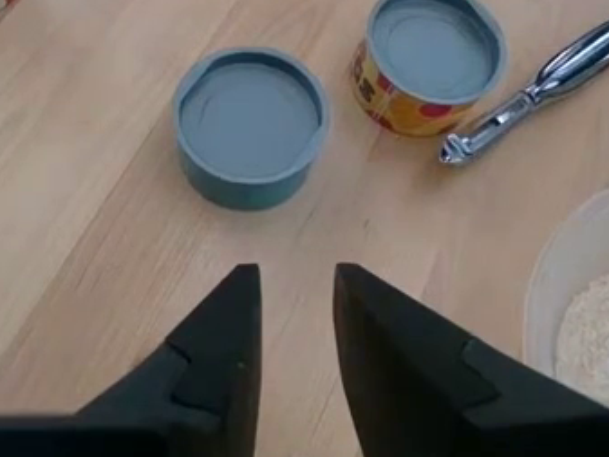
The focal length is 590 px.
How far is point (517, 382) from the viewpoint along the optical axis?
67 millimetres

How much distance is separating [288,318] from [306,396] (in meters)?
0.032

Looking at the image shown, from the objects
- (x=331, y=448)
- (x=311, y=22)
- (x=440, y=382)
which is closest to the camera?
(x=440, y=382)

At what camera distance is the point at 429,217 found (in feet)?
0.897

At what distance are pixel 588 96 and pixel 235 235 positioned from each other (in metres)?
0.195

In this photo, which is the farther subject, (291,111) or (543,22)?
(543,22)

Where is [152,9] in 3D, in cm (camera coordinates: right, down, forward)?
(-7.7, -11.0, 28.4)

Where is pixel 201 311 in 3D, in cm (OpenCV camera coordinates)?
(-1.5, 1.2, 8.2)

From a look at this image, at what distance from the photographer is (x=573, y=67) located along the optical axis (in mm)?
302

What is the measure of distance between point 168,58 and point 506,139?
16.9 cm

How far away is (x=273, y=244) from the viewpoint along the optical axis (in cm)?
25.7

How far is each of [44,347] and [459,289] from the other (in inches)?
6.97

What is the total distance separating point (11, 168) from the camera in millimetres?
247

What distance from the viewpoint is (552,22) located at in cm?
32.0

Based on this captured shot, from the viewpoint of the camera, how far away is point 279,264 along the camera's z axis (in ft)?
0.836

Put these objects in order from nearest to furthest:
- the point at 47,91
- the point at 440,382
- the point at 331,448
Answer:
the point at 440,382
the point at 331,448
the point at 47,91

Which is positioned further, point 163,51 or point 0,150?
point 163,51

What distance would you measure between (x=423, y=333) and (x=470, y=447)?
0.019 meters

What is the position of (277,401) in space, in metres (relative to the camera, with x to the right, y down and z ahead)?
(-0.012, 0.069, 0.238)

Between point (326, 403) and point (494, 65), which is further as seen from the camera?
point (494, 65)

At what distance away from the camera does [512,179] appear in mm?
286

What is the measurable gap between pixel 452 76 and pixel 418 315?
7.93 inches

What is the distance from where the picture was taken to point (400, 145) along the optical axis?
0.282 metres
